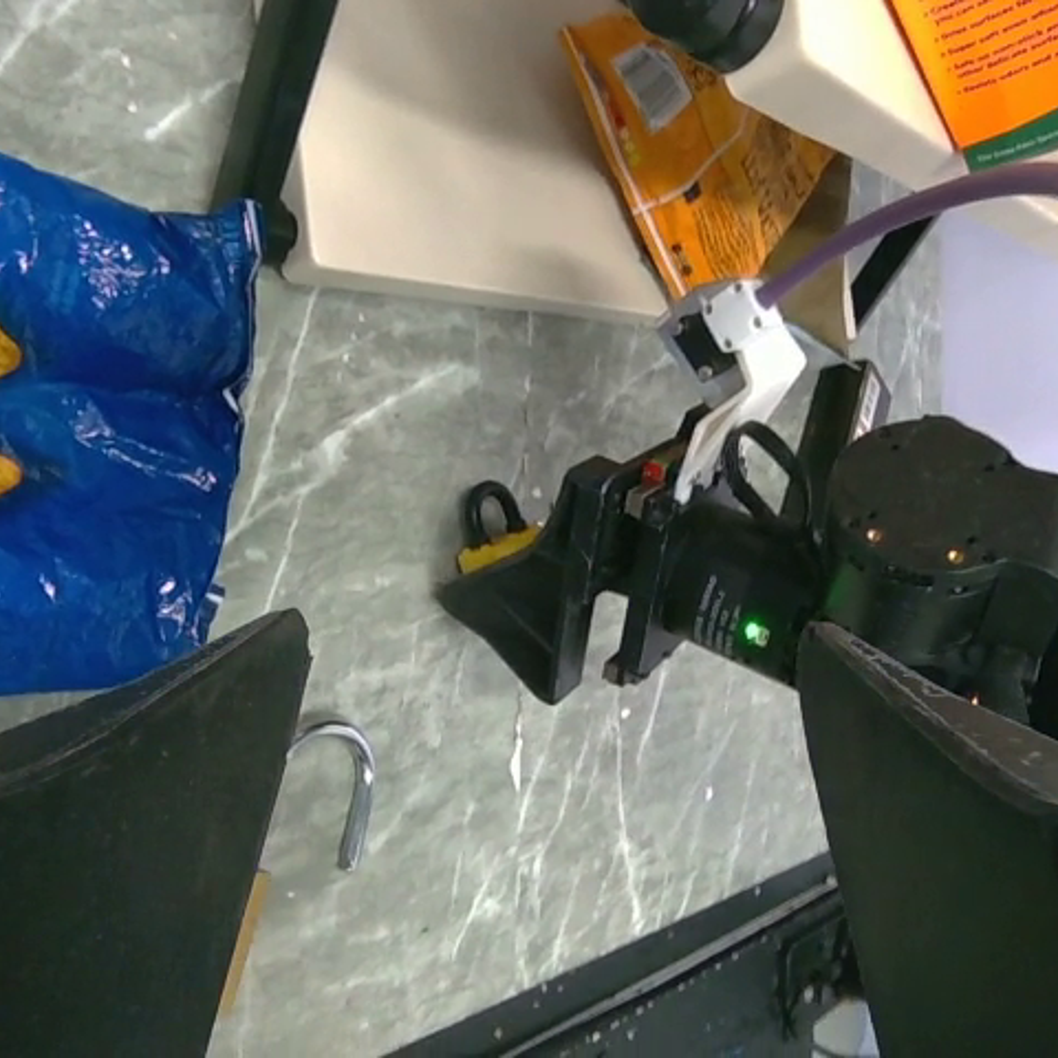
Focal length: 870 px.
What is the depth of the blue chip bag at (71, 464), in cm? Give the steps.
Physical span ~ 15.1 cm
Edges: (71, 181), (71, 688)
Span in the image = 688 - 181 = 507 px
Distance from the camera = focal length * physical span / span in the image = 870 * 15.1 / 507 = 25.9 cm
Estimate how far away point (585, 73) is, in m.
0.41
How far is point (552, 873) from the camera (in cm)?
45.3
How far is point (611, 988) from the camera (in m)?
0.49
